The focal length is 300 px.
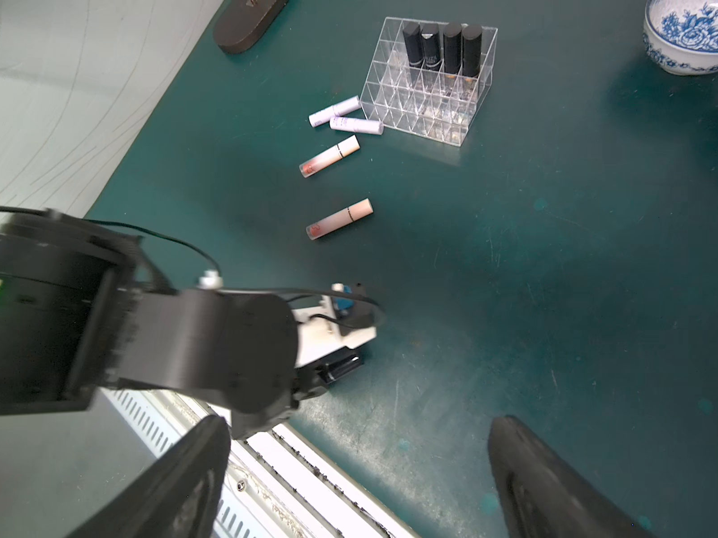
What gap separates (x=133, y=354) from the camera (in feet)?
0.491

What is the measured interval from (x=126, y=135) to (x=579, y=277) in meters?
0.823

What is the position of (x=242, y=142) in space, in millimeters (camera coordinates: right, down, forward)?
(-200, -204, 512)

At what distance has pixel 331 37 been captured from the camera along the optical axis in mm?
521

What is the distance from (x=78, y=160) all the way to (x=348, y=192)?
0.563 metres

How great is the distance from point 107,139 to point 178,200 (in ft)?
0.817

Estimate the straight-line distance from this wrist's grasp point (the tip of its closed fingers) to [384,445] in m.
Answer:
0.255

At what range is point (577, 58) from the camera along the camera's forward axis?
0.377 metres

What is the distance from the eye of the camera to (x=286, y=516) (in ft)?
1.062

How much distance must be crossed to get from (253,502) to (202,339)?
29.9cm

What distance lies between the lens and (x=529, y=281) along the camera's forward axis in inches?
12.75

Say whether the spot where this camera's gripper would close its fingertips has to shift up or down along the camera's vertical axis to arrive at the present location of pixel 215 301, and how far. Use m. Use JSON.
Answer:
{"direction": "up", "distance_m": 0.035}

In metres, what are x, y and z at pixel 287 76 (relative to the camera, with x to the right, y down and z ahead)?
(-0.126, -0.319, 0.526)

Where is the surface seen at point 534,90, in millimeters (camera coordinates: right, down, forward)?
(221, -211, 382)

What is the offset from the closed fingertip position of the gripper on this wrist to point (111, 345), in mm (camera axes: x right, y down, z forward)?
(-128, -11, 60)

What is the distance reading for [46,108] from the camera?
508 mm

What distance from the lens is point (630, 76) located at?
353 mm

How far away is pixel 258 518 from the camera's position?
1.087ft

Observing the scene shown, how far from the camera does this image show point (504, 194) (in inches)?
14.05

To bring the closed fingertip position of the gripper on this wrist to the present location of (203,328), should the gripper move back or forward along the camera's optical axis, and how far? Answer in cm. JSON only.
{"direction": "forward", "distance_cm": 3.8}

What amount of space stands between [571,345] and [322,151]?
385 mm

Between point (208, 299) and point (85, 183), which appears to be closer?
point (208, 299)

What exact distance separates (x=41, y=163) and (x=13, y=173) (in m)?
0.041

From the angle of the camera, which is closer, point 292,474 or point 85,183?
point 292,474

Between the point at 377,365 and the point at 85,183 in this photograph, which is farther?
the point at 85,183

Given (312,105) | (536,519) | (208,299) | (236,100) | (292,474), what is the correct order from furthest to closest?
(236,100) > (312,105) > (292,474) > (208,299) > (536,519)

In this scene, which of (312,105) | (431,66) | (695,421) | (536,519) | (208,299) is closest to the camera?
(536,519)
